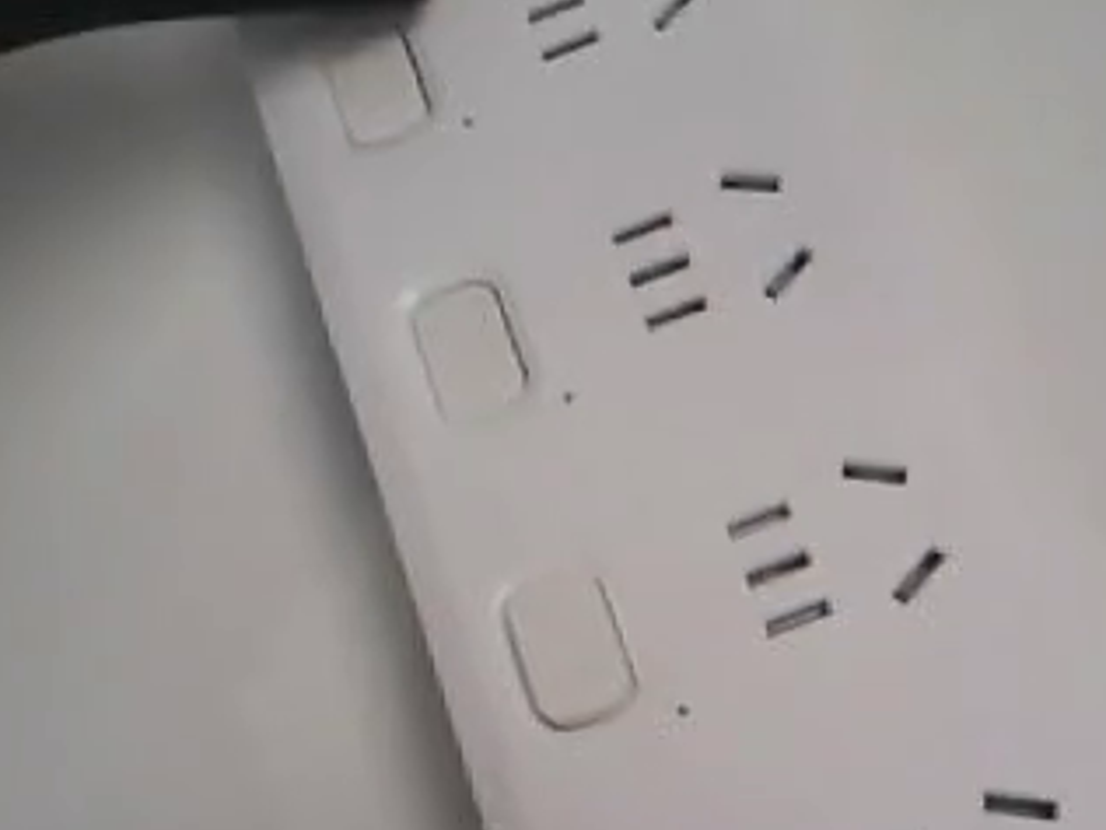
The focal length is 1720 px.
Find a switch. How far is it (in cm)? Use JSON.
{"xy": [579, 674], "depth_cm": 19.6}
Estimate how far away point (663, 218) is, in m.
0.215
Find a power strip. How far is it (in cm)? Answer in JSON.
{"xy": [757, 614], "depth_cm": 19.6}
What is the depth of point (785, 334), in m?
0.207
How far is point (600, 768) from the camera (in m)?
0.192
